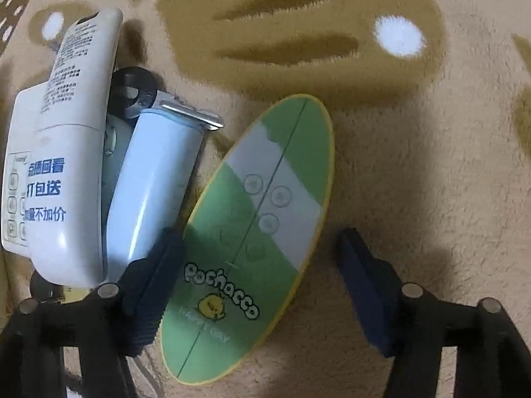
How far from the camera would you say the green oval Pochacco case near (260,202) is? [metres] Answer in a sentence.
Looking through the camera, the green oval Pochacco case near (260,202) is about 0.117 m away.
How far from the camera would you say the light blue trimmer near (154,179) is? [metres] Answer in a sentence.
Looking through the camera, the light blue trimmer near (154,179) is about 0.112 m away.
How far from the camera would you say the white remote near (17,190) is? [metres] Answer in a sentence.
Looking through the camera, the white remote near (17,190) is about 0.130 m away.
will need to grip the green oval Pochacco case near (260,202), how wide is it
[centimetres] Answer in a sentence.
The green oval Pochacco case near (260,202) has a width of 5.2 cm.
